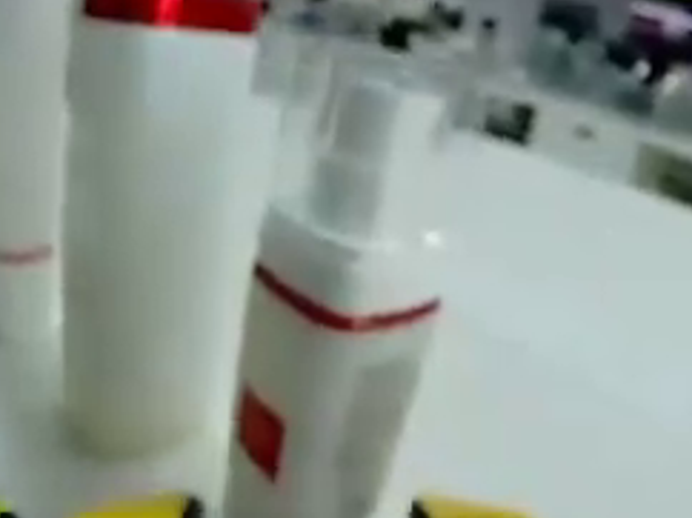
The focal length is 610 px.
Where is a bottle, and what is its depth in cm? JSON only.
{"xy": [341, 307], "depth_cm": 9.9}
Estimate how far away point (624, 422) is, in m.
0.222
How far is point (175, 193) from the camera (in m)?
0.146
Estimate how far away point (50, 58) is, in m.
0.185
